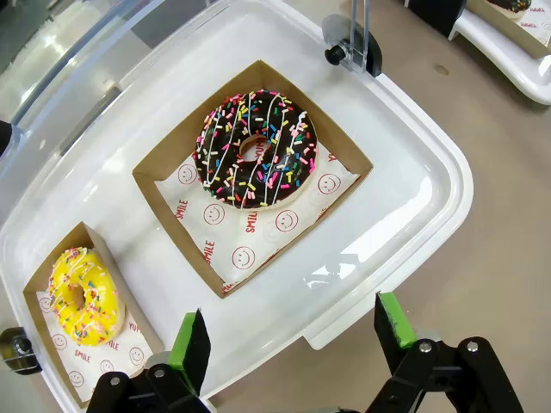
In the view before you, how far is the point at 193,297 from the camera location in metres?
0.25

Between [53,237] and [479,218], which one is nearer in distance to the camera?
[479,218]

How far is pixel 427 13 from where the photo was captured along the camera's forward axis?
0.24m

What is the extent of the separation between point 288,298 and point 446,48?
27.7 centimetres

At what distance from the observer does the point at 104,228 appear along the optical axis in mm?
275

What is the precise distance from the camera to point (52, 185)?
0.29 m

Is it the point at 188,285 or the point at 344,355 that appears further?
the point at 188,285

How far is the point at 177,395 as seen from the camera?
0.258 feet

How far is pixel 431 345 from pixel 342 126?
0.633 feet

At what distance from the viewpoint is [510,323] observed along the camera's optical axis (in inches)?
7.95

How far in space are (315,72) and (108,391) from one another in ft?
0.89

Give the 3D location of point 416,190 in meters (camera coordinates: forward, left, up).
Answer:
(0.226, -0.111, 0.015)

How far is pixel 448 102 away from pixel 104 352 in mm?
403

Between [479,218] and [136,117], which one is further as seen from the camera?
[136,117]

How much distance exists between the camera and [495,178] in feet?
0.73

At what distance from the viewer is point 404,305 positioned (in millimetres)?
223

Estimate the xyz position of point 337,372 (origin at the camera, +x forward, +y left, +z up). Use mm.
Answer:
(224, -51, -131)

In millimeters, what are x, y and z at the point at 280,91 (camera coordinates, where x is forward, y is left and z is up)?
(243, -5, 97)

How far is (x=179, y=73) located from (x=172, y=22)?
5.6cm

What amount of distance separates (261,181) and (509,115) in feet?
0.79

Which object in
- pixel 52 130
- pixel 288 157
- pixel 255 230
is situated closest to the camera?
pixel 288 157

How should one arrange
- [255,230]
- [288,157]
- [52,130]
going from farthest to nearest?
[52,130], [255,230], [288,157]

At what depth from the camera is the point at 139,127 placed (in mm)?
284
